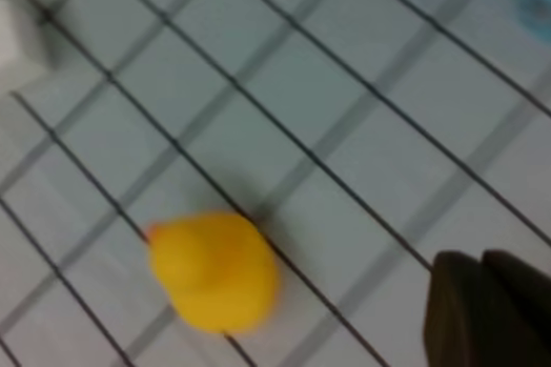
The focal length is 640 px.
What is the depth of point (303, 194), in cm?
28.2
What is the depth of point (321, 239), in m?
0.276
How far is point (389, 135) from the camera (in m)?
0.281
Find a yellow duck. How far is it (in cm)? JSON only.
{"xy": [213, 264], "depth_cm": 24.7}
